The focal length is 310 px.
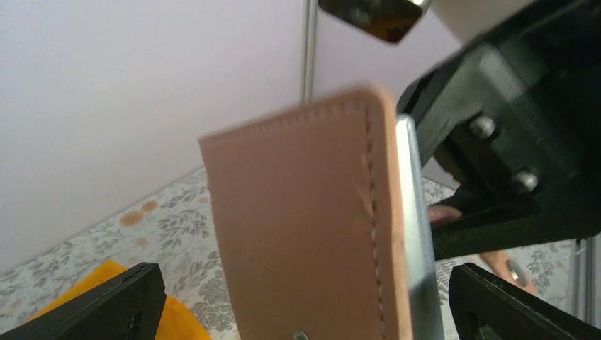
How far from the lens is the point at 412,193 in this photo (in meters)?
0.078

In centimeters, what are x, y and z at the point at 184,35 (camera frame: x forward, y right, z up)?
(55.1, -21.2, 24.1)

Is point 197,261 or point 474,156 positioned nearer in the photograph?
point 474,156

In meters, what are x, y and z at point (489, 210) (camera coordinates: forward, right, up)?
(0.105, 0.065, -0.014)

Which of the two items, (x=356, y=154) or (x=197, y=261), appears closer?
(x=356, y=154)

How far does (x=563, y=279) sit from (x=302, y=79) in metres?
0.720

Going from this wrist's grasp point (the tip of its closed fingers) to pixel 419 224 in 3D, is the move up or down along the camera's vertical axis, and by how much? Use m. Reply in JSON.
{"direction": "up", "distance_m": 0.020}

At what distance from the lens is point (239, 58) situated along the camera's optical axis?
26.43 inches

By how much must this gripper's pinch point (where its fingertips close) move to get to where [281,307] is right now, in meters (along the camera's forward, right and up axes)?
(-0.006, -0.008, -0.006)

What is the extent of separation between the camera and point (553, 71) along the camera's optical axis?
0.082m

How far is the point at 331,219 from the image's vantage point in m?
0.069

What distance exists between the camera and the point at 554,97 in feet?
0.274

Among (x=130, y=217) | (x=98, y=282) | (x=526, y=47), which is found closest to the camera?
(x=526, y=47)

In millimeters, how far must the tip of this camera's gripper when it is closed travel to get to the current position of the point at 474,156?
67

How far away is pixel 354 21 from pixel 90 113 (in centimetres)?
50.3

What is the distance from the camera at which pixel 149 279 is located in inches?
3.45

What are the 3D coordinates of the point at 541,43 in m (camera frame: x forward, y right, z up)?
(0.081, 0.064, 0.034)

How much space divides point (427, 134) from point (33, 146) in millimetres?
550

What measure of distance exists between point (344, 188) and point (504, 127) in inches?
2.28

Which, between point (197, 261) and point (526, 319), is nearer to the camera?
point (526, 319)

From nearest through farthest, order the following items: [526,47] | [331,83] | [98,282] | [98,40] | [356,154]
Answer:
[356,154] < [526,47] < [98,282] < [98,40] < [331,83]

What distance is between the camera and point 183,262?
1.657 ft

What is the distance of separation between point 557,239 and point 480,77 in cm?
5.6

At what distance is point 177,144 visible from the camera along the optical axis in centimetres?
63.6

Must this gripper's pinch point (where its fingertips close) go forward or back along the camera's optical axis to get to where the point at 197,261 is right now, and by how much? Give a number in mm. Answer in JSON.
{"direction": "forward", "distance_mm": 413}

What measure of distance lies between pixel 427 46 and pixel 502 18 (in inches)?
24.59

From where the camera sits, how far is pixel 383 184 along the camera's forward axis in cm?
5.9
